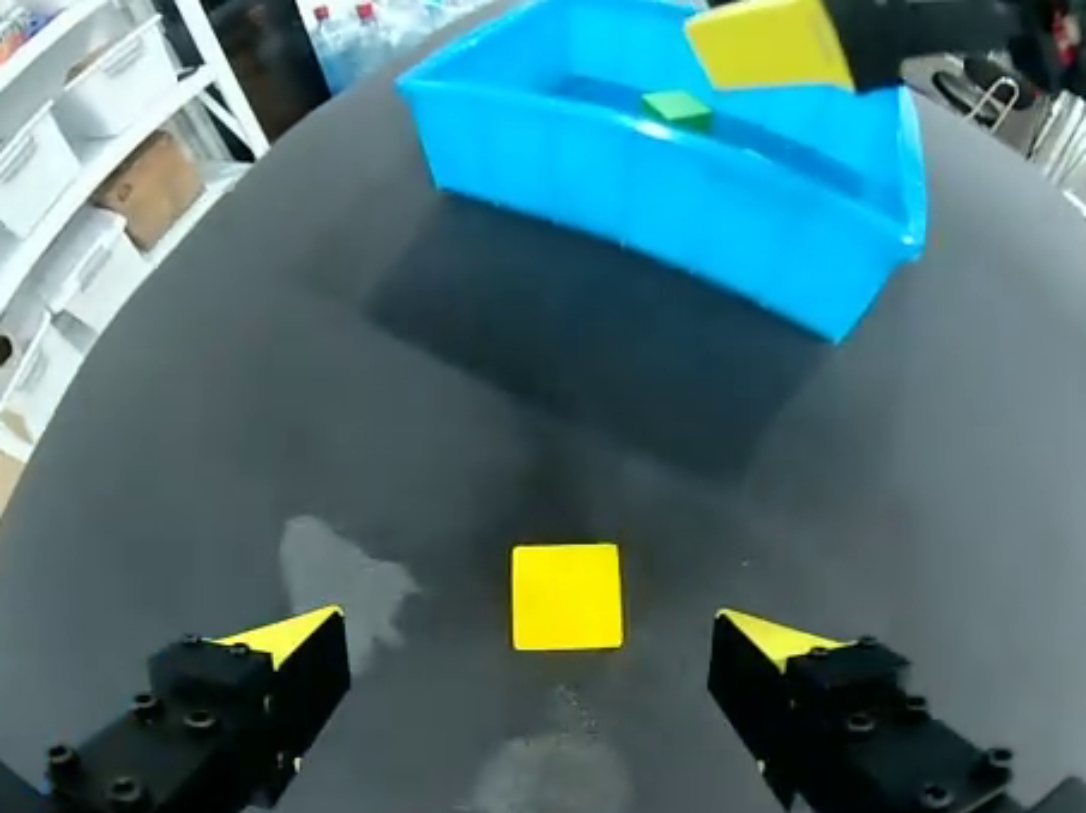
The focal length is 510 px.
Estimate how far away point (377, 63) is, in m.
1.177
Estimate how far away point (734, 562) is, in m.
0.163
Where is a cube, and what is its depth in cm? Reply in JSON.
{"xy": [564, 598], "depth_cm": 13.5}
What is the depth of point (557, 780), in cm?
13.8
